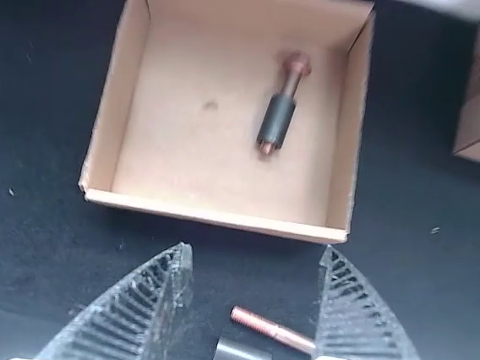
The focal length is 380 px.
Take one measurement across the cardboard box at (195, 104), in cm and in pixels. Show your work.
Actual span ≈ 16.7 cm
Edge pixels: (103, 94), (361, 124)
Span in the image = √((361 − 103)² + (124 − 94)²) = 260 px
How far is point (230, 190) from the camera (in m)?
0.274
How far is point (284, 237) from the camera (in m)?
0.268
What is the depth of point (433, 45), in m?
0.292
